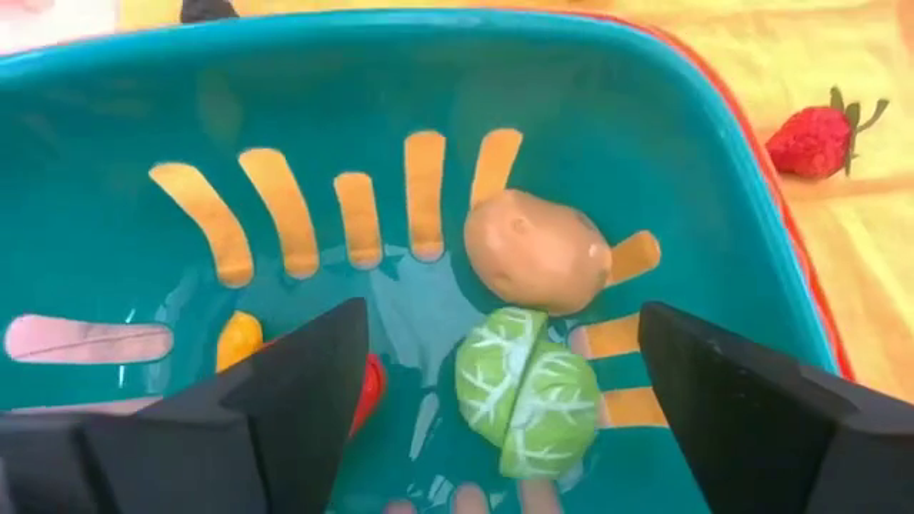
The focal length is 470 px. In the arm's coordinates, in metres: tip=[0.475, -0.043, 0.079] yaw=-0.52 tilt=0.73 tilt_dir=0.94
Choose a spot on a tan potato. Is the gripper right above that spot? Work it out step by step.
Tan potato: at (536, 253)
Spot straight below the gripper: (469, 370)
Error right in the image ≈ 0.024 m
Error up in the image ≈ 0.041 m
Image right, in the arm's axes = (cos(yaw), sin(yaw)) = (cos(-0.52), sin(-0.52)) = (0.868, -0.497)
Image up, in the arm's axes = (-sin(yaw), cos(yaw)) = (0.497, 0.868)
Move = error right × image right + error up × image up = 0.024 × (0.868, -0.497) + 0.041 × (0.497, 0.868) = (0.041, 0.024) m
New position = tip + move = (0.475, -0.043) + (0.041, 0.024) = (0.516, -0.019) m
Distance to move = √(0.041² + 0.024²) = 0.048 m
Lined up (within 0.02 m)? 0.048 ≥ 0.02, so no
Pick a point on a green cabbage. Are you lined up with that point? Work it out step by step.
Green cabbage: at (529, 393)
Spot straight below the gripper: (469, 370)
Error right in the image ≈ 0.021 m
Error up in the image ≈ -0.008 m
Image right, in the arm's axes = (cos(yaw), sin(yaw)) = (cos(-0.52), sin(-0.52)) = (0.868, -0.497)
Image up, in the arm's axes = (-sin(yaw), cos(yaw)) = (0.497, 0.868)
Move = error right × image right + error up × image up = 0.021 × (0.868, -0.497) + (-0.008) × (0.497, 0.868) = (0.014, -0.017) m
New position = tip + move = (0.475, -0.043) + (0.014, -0.017) = (0.489, -0.060) m
Distance to move = √(0.014² + (-0.017)²) = 0.022 m
Lined up (within 0.02 m)? 0.022 ≥ 0.02, so no
